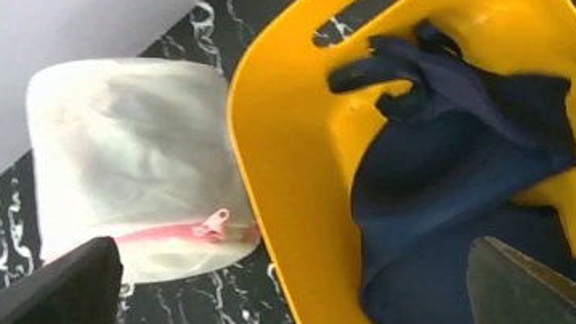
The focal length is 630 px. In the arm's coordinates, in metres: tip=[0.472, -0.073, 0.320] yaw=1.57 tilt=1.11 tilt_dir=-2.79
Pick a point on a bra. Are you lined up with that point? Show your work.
Bra: at (467, 209)
Going straight down, the gripper lands at: (557, 247)
Offset right in the picture ≈ -0.038 m
Offset up in the picture ≈ 0.022 m
Picture right, in the arm's axes = (cos(yaw), sin(yaw)) = (cos(1.57), sin(1.57)) = (0.001, 1.000)
Picture up, in the arm's axes = (-sin(yaw), cos(yaw)) = (-1.000, 0.001)
Move = offset right × picture right + offset up × picture up = -0.038 × (0.001, 1.000) + 0.022 × (-1.000, 0.001) = (-0.022, -0.038) m
New position = tip + move = (0.472, -0.073) + (-0.022, -0.038) = (0.450, -0.111) m
Length of the move = √((-0.022)² + (-0.038)²) = 0.044 m
Lined up (within 0.02 m)? 0.044 ≥ 0.02, so no
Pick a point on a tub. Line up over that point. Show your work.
Tub: at (291, 241)
Going straight down, the gripper lands at: (557, 247)
Offset right in the picture ≈ -0.144 m
Offset up in the picture ≈ 0.005 m
Picture right, in the arm's axes = (cos(yaw), sin(yaw)) = (cos(1.57), sin(1.57)) = (0.001, 1.000)
Picture up, in the arm's axes = (-sin(yaw), cos(yaw)) = (-1.000, 0.001)
Move = offset right × picture right + offset up × picture up = -0.144 × (0.001, 1.000) + 0.005 × (-1.000, 0.001) = (-0.005, -0.144) m
New position = tip + move = (0.472, -0.073) + (-0.005, -0.144) = (0.467, -0.217) m
Length of the move = √((-0.005)² + (-0.144)²) = 0.144 m
Already lined up (within 0.02 m)? 0.144 ≥ 0.02, so no
